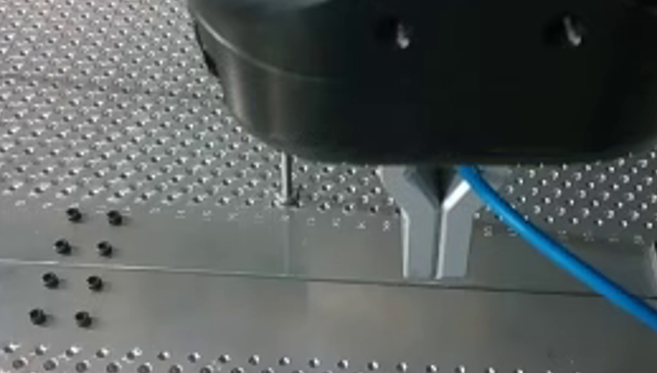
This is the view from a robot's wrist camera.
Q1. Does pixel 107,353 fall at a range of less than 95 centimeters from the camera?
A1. Yes.

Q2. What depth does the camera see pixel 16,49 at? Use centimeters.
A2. The estimated depth of pixel 16,49 from the camera is 72.9 centimeters.

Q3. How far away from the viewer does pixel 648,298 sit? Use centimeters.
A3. The depth of pixel 648,298 is 56.2 centimeters.

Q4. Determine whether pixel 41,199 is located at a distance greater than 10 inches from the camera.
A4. Yes.

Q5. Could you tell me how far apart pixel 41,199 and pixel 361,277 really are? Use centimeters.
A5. The Euclidean distance from pixel 41,199 to pixel 361,277 measures 25.5 centimeters.

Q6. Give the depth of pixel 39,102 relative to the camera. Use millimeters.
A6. Looking through the camera, pixel 39,102 is about 684 millimeters away.

